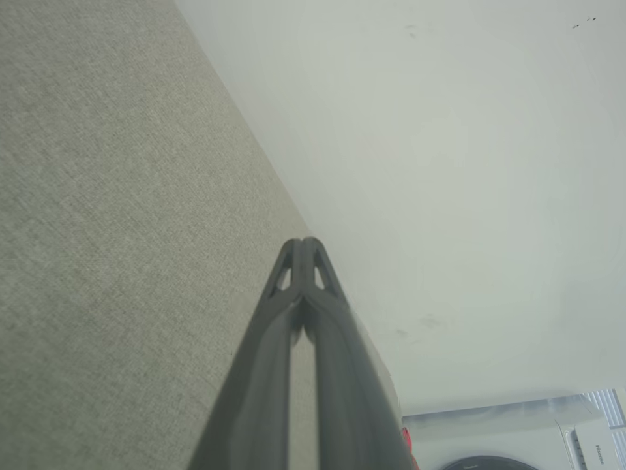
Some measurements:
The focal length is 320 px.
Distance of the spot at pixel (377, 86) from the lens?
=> roughly 572 millimetres
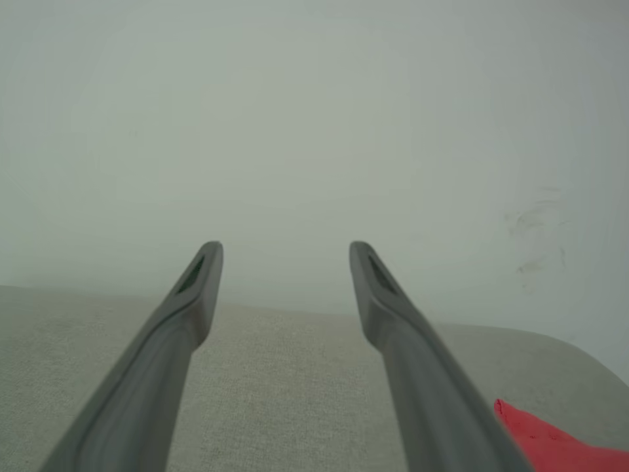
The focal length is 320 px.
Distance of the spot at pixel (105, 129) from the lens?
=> roughly 602 millimetres
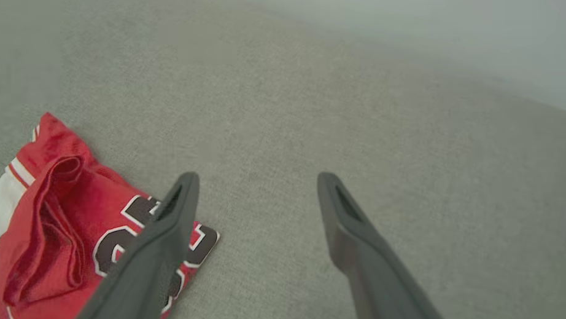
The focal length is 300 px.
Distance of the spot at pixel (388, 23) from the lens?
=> roughly 556 millimetres
